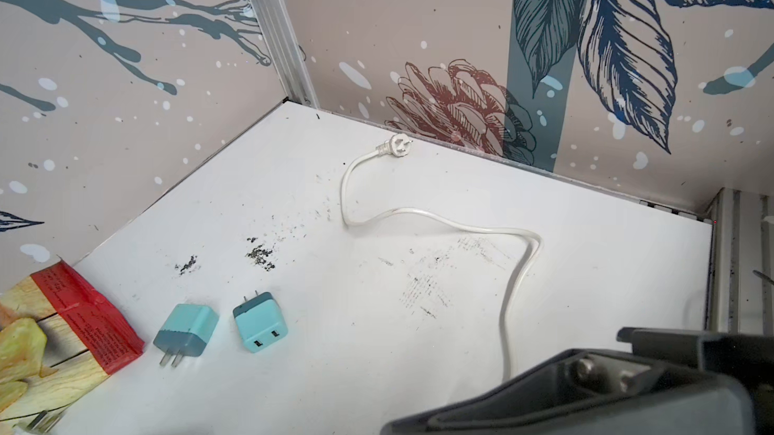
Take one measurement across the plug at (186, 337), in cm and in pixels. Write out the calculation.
True size ~ 4.6 cm
Edge pixels: (164, 324), (204, 348)
Apparent size = sqrt((204 - 164)**2 + (348 - 324)**2) = 47 px
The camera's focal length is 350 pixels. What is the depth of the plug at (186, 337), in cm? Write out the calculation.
Distance from the camera = focal length * true size / apparent size = 350 * 4.6 / 47 = 34.3 cm
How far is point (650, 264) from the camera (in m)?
0.406
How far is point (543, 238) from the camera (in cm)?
43.7
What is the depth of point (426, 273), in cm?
41.7
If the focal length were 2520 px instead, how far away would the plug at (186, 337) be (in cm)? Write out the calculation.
Distance from the camera = focal length * true size / apparent size = 2520 * 4.6 / 47 = 246.6 cm
